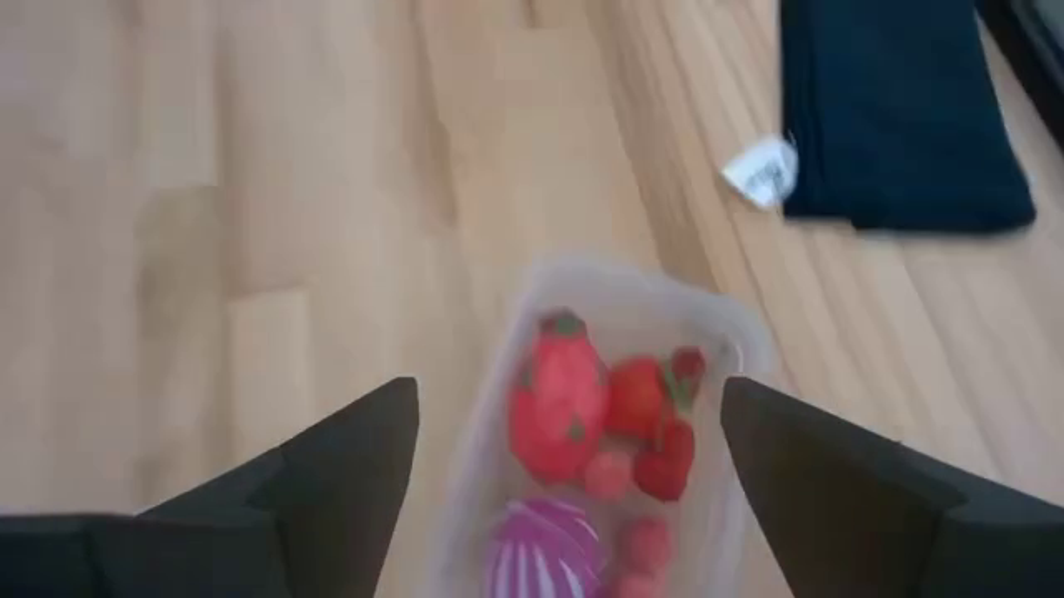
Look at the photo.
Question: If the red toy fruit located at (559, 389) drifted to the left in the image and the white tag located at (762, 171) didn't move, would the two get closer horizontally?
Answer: no

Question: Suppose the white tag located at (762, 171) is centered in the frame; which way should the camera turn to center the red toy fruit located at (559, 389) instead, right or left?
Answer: left

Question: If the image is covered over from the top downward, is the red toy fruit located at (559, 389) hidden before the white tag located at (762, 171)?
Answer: no

